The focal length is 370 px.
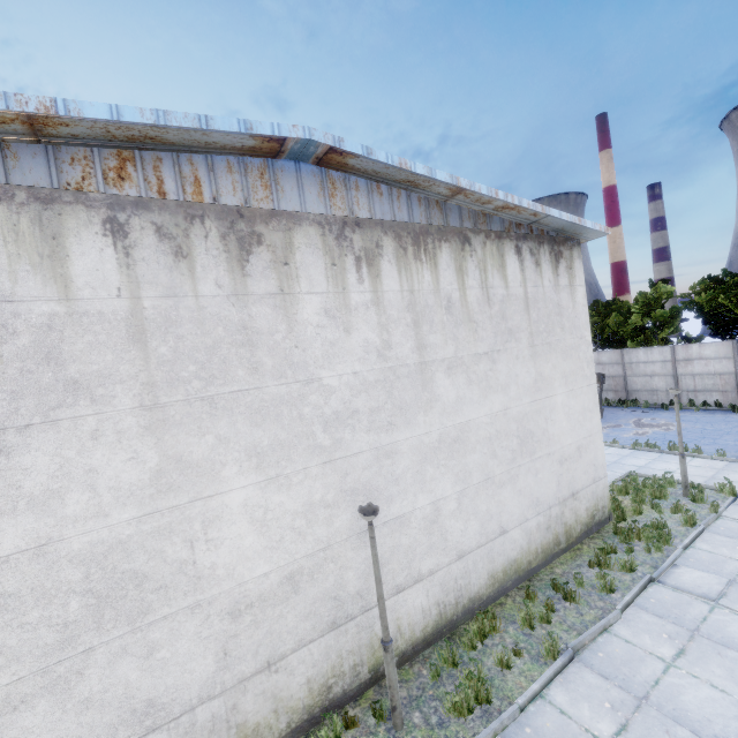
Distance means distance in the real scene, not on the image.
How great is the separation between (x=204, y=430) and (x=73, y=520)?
1688 mm

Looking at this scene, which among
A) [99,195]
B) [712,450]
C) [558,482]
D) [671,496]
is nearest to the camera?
[99,195]

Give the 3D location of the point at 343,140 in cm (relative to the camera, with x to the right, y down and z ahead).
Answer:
(-40, -355, 572)

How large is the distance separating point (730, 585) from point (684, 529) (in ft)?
7.56

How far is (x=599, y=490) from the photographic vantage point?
10211 mm

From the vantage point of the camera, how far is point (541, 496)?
29.1ft

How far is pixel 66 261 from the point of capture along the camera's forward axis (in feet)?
14.3

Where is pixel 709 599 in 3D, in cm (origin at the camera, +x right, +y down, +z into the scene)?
(654, 441, 708)

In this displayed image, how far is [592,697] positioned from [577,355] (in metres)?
7.22

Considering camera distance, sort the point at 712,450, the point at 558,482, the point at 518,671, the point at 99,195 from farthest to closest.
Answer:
the point at 712,450, the point at 558,482, the point at 518,671, the point at 99,195

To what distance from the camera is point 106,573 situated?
444cm

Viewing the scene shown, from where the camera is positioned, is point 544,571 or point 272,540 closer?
point 272,540

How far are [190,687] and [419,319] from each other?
652 centimetres

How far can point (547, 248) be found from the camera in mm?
9422

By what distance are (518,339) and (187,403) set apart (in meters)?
7.10

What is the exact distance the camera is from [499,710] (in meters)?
5.56

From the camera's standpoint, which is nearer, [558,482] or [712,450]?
[558,482]

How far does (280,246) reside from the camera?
575cm

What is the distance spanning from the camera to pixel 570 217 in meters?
8.95

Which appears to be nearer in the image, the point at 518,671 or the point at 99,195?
the point at 99,195

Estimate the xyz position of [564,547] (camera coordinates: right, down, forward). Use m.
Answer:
(4.90, 4.47, 9.26)

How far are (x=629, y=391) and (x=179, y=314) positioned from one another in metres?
28.2

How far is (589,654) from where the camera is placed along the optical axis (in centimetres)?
631
